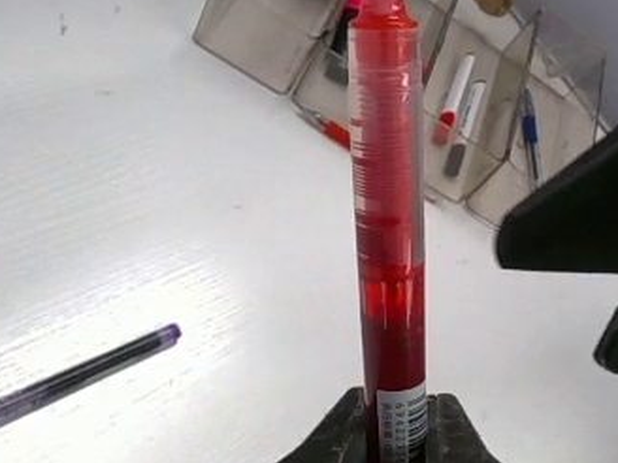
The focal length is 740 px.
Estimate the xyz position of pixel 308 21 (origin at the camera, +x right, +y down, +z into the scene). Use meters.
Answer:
(0.002, -0.168, 0.627)

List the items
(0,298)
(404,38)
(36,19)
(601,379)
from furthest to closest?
(601,379), (36,19), (0,298), (404,38)

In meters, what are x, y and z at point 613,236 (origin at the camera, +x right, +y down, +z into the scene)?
(0.076, 0.001, 0.176)

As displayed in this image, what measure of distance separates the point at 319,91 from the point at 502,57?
0.246m

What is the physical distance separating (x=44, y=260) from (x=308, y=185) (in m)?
0.184

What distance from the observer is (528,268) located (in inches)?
6.80

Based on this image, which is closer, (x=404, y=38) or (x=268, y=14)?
(x=404, y=38)

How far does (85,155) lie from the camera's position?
47.1 cm

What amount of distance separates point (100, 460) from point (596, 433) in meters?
0.349

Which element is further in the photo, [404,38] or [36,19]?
[36,19]

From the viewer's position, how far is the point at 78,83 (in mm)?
498

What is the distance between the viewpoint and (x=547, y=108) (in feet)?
2.327

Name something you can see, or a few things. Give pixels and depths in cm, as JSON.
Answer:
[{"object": "pen", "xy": [390, 185], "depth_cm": 9.7}]

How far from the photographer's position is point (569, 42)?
705 millimetres

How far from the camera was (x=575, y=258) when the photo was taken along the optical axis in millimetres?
175

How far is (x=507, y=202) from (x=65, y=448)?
0.362 m

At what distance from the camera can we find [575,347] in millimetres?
555

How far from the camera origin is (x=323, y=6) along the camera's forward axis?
64.5 centimetres
